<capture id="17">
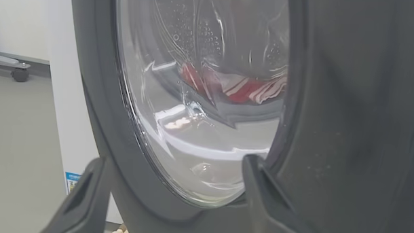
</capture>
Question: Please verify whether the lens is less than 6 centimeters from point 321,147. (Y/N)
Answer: N.

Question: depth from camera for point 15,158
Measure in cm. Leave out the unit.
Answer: 80.9

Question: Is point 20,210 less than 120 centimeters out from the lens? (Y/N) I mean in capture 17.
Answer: Y.

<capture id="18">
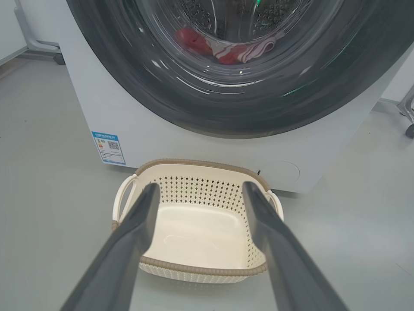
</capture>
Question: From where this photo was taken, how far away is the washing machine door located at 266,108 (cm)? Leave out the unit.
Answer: 36.9

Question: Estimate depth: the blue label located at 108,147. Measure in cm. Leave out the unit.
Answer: 53.1

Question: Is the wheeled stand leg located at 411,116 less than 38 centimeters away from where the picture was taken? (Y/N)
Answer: N.

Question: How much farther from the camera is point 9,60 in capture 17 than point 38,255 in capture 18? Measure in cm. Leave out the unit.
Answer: 78.9

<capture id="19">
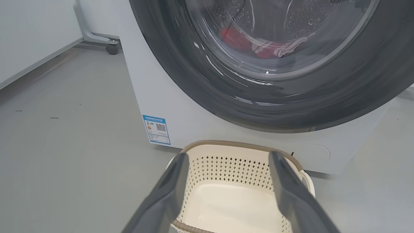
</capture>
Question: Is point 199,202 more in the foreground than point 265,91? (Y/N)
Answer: N.

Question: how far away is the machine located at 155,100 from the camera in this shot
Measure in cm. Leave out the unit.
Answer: 53.4

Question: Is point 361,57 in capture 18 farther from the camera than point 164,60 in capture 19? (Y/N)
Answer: N.

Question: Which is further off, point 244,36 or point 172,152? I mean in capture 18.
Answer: point 172,152

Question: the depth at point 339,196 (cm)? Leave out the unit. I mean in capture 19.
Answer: 52.4

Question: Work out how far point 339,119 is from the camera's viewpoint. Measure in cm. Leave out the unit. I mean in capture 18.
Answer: 41.3

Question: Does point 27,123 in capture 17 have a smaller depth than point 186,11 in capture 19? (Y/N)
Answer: N.

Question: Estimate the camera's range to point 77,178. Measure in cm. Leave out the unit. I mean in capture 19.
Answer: 57.0

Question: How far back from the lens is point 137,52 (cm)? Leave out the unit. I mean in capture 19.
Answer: 46.5

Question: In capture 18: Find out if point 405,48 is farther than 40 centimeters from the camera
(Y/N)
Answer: N.

